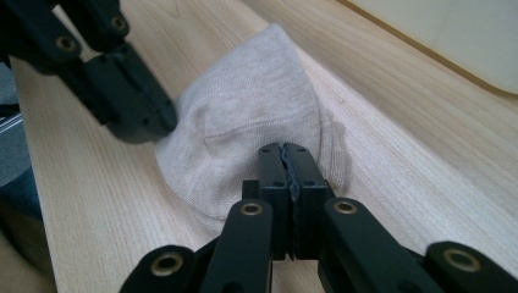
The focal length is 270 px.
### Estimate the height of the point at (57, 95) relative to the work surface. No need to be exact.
0 mm

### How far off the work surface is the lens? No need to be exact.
116 mm

